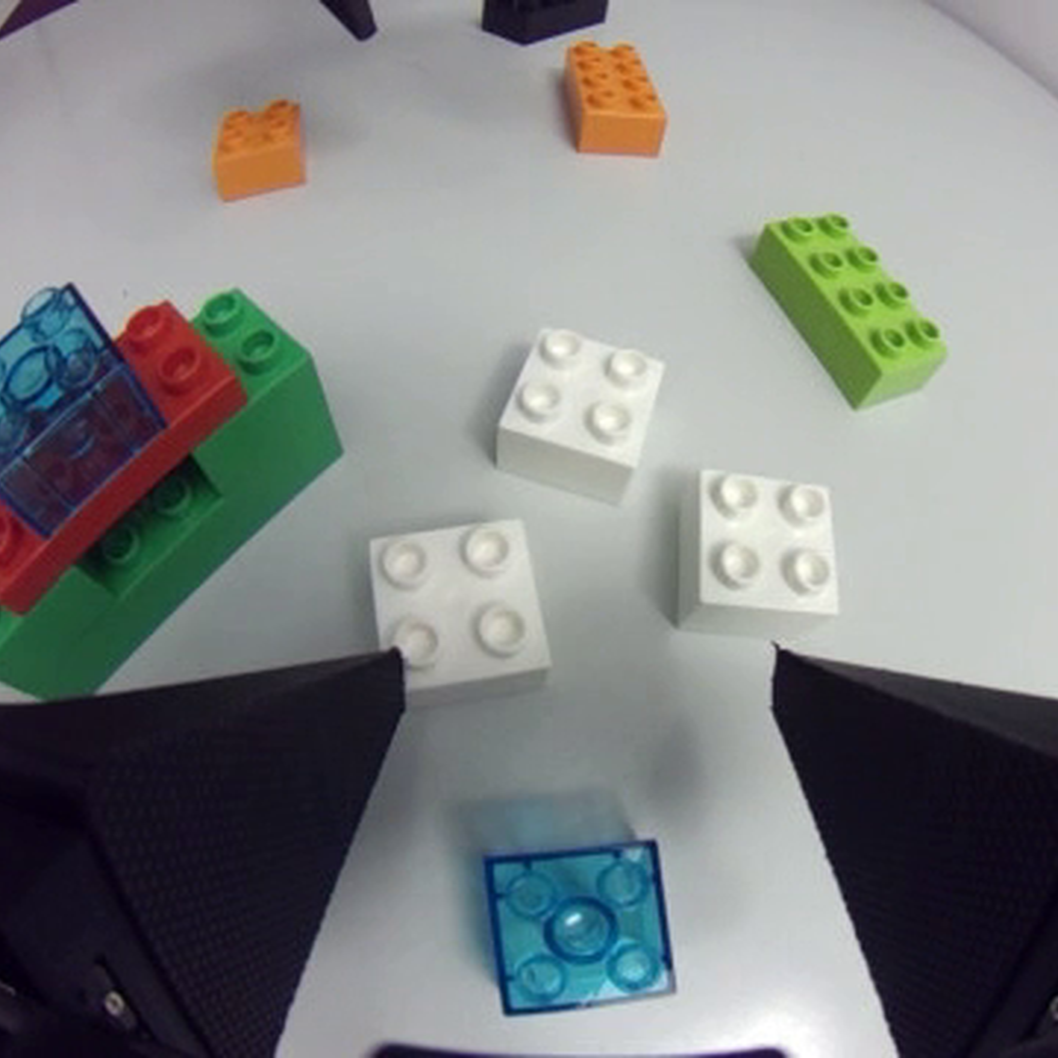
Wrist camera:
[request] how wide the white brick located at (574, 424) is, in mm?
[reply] Somewhere near 30 mm.
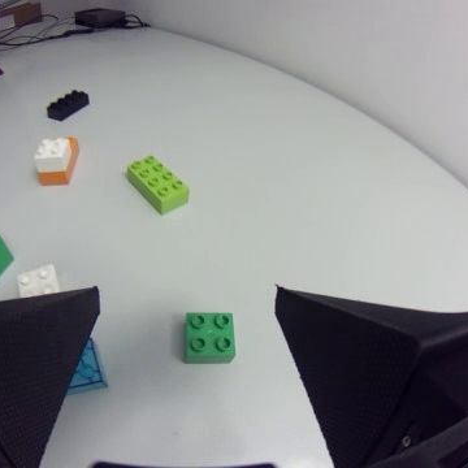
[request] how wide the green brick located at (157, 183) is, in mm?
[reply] Somewhere near 33 mm.
